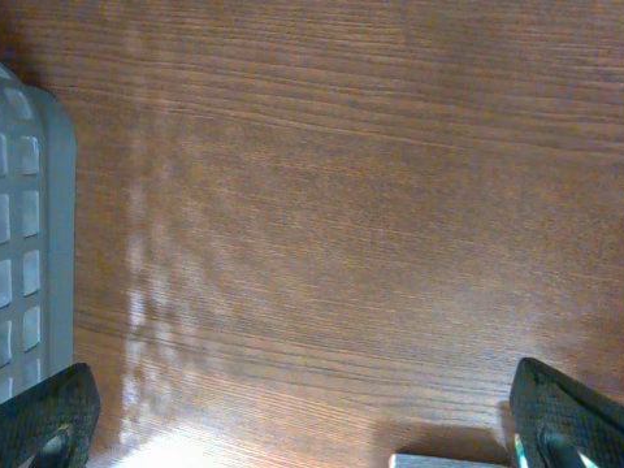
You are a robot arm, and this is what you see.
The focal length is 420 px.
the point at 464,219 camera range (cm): 24.3
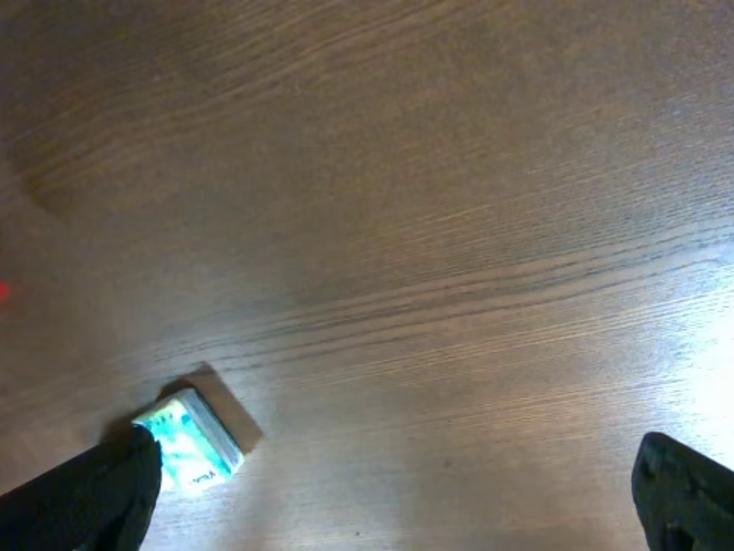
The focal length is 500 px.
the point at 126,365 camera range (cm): 40.2
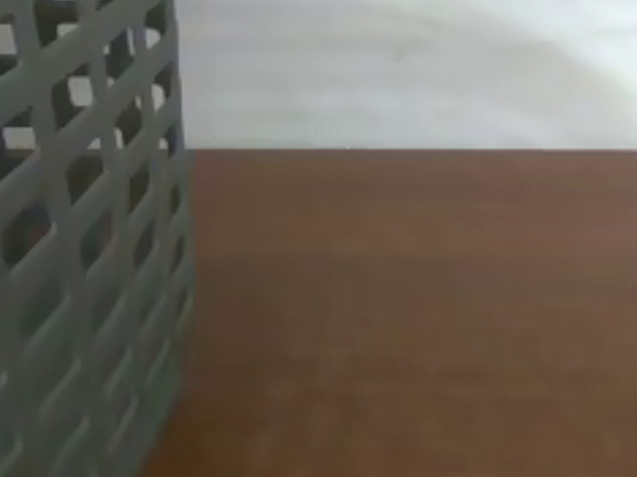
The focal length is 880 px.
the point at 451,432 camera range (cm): 35.6
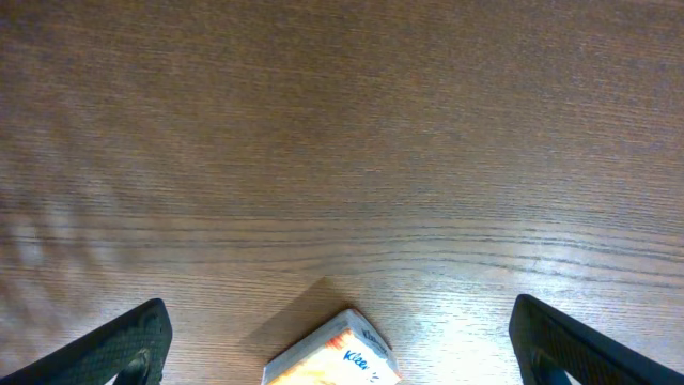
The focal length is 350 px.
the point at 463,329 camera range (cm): 23.4
